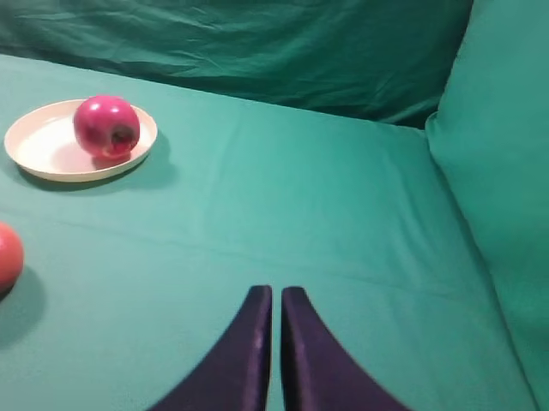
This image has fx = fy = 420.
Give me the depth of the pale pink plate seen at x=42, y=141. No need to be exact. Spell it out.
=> Fifty-seven centimetres
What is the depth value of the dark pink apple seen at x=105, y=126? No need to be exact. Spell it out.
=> Fifty-one centimetres
